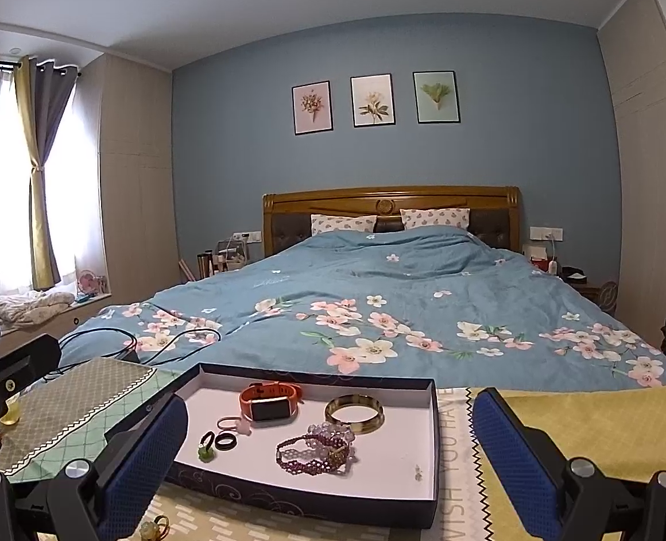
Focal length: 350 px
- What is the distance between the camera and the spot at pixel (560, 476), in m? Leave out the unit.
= 0.058
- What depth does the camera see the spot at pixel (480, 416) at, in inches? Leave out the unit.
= 3.9
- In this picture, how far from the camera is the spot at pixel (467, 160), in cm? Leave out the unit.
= 218.7
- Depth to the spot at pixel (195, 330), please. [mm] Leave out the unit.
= 973
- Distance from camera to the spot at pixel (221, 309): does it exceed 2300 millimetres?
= nope
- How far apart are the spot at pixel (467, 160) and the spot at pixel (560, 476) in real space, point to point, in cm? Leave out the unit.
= 242.6
